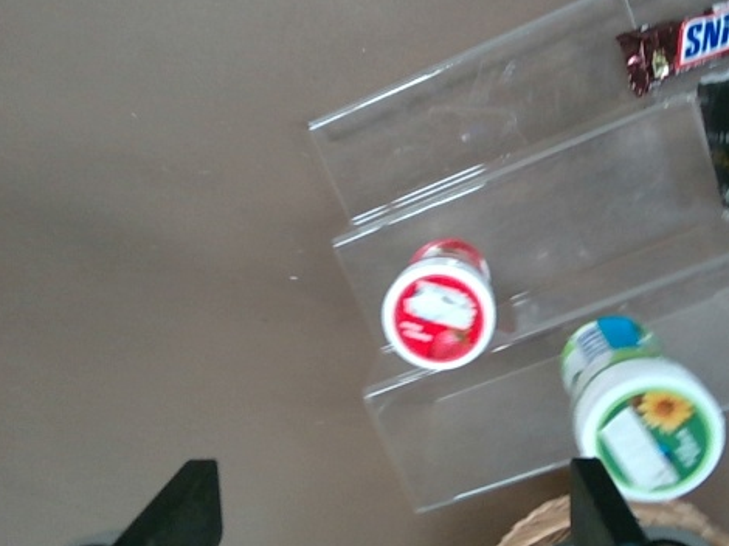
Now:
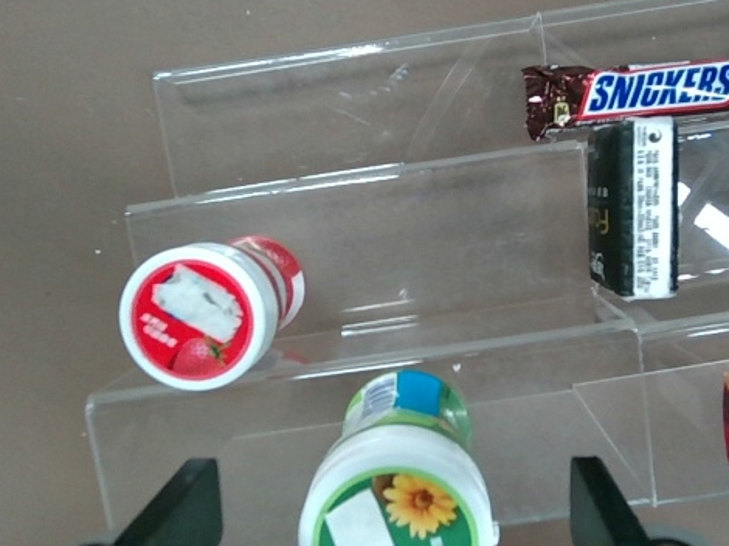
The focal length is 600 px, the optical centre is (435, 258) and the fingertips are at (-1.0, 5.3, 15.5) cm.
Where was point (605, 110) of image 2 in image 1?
[700, 54]
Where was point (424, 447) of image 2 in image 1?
[655, 370]
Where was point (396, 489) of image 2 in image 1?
[646, 404]
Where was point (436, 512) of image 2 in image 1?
[677, 413]
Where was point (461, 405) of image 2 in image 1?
[651, 335]
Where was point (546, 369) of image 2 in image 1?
[710, 293]
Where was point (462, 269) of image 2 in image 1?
[611, 224]
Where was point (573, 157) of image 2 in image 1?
[686, 108]
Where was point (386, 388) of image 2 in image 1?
[592, 335]
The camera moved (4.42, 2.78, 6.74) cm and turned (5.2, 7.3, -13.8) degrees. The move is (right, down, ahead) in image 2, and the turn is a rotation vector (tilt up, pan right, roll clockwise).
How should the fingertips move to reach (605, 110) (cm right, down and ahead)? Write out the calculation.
In image 1: (700, 54)
Lens distortion: small
With the camera's turn undone = (700, 54) rotated by (-5.2, -7.3, 13.8) degrees = (640, 176)
Parallax in y = 176 − 110 = 66 px
Pixels from centre = 176 − 258 = -82 px
Depth = (focal length × move down − pixels from centre × move ahead) ÷ parallax = (600 × 2.78 − (-82) × 6.74) ÷ 66 = (1668 − (-552.68)) ÷ 66 = 2220.68 ÷ 66 = 33.6 cm
Right of the camera = (x − centre x) × depth ÷ focal length = (605 − 435) × 33.6 ÷ 600 = 9.5 cm
Down from the camera = (y − centre y) × depth ÷ focal length = (110 − 258) × 33.6 ÷ 600 = -8.3 cm
From the fingertips = (right, down, depth) − fingertips = (9.5, -8.3, 33.6) − (-1.0, 5.3, 15.5) = (10.5, -13.6, 18.1) cm
Would the fingertips close on that exact spot? no
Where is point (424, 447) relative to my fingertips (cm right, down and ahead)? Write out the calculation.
In image 1: (655, 370)
Lens distortion: small
With the camera's turn undone = (655, 370) rotated by (-5.2, -7.3, 13.8) degrees = (538, 462)
Parallax in x = 538 − 424 = 114 px
Pixels from centre = 538 − 435 = 103 px
Depth = (focal length × move right − pixels from centre × move ahead) ÷ parallax = (600 × 4.42 − 103 × 6.74) ÷ 114 = (2652 − 694.22) ÷ 114 = 1957.78 ÷ 114 = 17.2 cm
Right of the camera = (x − centre x) × depth ÷ focal length = (424 − 435) × 17.2 ÷ 600 = -0.3 cm
Down from the camera = (y − centre y) × depth ÷ focal length = (447 − 258) × 17.2 ÷ 600 = 5.4 cm
From the fingertips = (right, down, depth) − fingertips = (-0.3, 5.4, 17.2) − (-1.0, 5.3, 15.5) = (0.7, 0.1, 1.7) cm
Would the fingertips close on that exact spot? no
